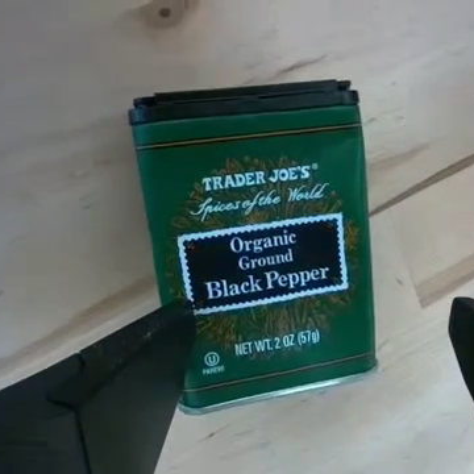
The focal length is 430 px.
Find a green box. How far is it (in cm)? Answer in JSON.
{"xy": [250, 150], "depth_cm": 9.9}
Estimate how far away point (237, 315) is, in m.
0.106
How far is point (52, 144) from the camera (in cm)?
11.5
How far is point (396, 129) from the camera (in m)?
0.140
